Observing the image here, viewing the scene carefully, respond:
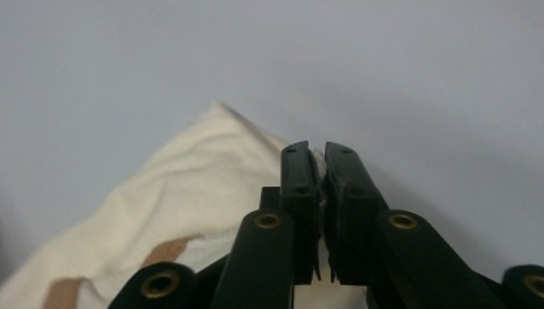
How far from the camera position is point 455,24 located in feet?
0.58

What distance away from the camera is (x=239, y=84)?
7.43 inches

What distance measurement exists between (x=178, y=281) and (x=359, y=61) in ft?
0.51

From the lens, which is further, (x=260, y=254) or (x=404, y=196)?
(x=404, y=196)

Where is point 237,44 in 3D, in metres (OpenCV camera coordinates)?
(-0.021, -0.070, 0.206)

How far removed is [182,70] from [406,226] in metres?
0.17

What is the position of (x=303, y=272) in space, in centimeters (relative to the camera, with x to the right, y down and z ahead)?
(0.8, 2.8, 7.8)

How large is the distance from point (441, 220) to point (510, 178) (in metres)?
0.04

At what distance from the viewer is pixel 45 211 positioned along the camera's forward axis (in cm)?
17.4

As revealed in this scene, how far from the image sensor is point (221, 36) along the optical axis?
0.21 m

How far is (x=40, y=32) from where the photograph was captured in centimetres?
26.5

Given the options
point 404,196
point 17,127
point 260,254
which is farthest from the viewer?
point 17,127

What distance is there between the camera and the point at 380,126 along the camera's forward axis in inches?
6.12

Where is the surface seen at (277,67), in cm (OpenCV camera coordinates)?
(0.4, -5.0, 18.9)

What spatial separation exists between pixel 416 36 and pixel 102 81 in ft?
0.65

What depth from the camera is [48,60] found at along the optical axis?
242mm

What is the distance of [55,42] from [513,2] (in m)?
0.31

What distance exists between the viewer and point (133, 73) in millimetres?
214

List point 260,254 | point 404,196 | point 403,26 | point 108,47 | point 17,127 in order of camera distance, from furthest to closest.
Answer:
point 108,47
point 17,127
point 403,26
point 404,196
point 260,254

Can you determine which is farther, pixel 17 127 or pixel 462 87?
pixel 17 127

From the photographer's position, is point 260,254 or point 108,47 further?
point 108,47

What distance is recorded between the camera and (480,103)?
5.91 inches

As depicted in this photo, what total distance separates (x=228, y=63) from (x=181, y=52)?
0.04 m
